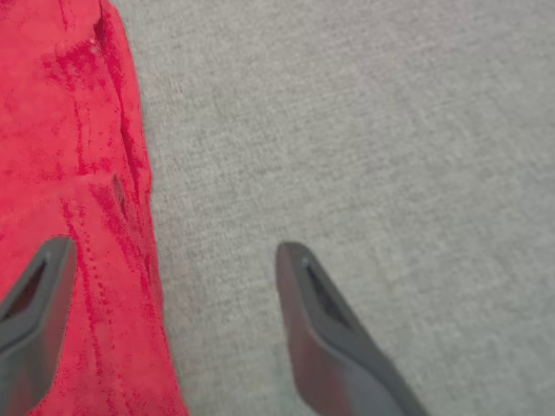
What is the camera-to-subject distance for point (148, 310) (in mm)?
130

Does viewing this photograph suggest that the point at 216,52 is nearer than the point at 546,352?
No

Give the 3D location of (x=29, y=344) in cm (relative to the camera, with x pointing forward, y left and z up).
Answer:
(7.5, 3.8, -2.1)

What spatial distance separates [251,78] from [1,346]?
13.5 cm

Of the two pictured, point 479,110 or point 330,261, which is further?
point 479,110

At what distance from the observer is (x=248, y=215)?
0.501ft

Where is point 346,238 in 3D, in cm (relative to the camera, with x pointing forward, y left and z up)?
(14.8, -1.8, -0.8)

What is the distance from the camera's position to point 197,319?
13.5 centimetres

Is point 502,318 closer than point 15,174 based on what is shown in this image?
Yes

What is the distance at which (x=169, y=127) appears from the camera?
0.567ft

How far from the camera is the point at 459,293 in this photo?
0.14 m

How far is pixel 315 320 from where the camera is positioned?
8.8 cm

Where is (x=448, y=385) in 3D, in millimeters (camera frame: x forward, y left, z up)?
(124, -38, -40)

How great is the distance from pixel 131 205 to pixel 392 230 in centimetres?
7.4

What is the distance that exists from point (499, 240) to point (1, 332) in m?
0.12

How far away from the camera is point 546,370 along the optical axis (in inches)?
4.93

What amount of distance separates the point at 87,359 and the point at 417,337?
0.263 ft

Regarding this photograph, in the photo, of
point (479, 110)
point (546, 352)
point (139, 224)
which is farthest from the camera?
point (479, 110)

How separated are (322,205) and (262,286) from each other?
0.101ft

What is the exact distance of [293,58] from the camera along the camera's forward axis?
18.9 centimetres

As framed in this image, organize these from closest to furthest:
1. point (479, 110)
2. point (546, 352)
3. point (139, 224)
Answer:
point (546, 352)
point (139, 224)
point (479, 110)

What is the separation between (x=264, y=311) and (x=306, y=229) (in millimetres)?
27

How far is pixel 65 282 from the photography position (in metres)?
0.09
